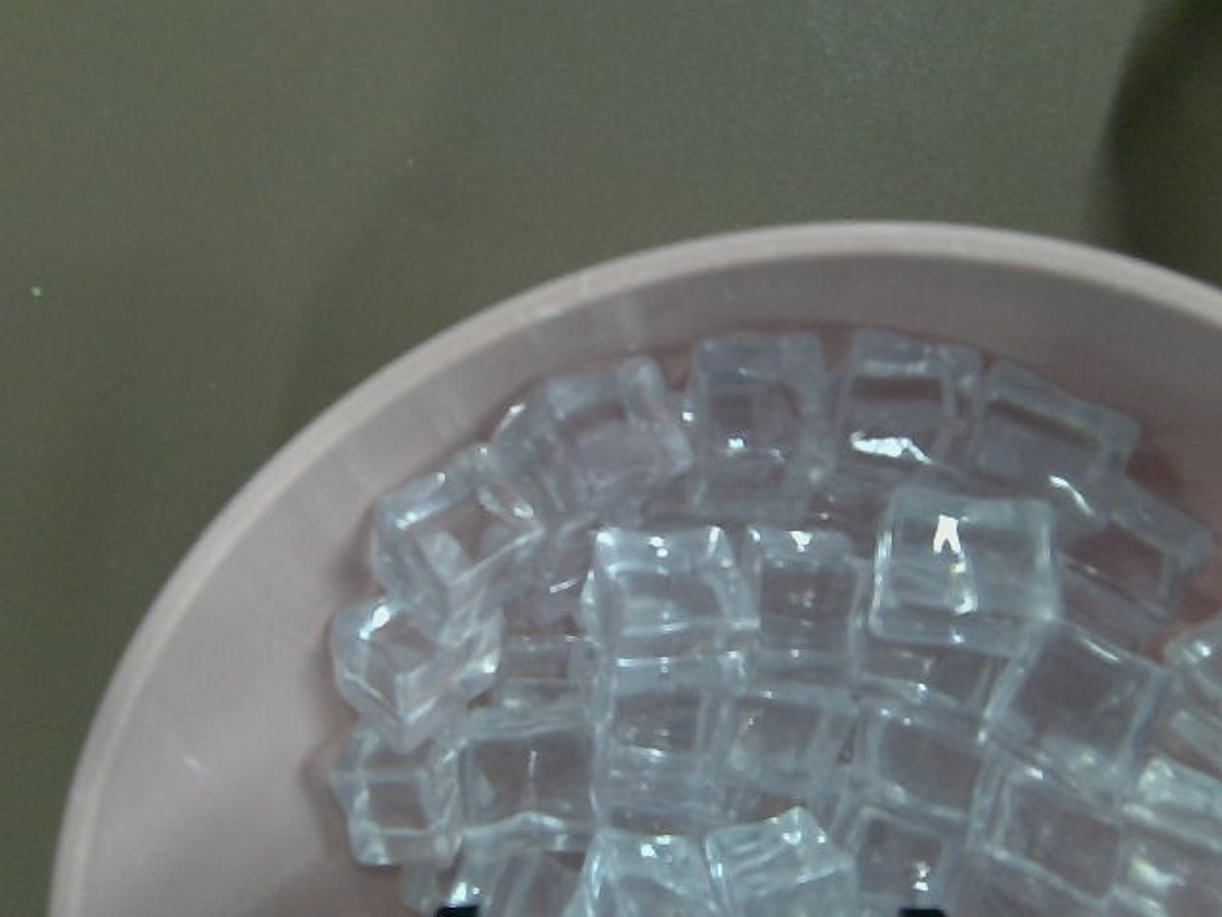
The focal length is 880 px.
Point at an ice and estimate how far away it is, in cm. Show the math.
Location: (778, 868)
Edge pixels: (707, 862), (852, 862)
Apparent size = 852 - 707 = 145 px
Actual size ~ 2.5 cm
Depth = focal length * actual size / apparent size = 880 * 2.5 / 145 = 15.2 cm
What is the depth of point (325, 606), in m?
0.145
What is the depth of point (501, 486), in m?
0.142
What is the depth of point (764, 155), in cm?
19.1
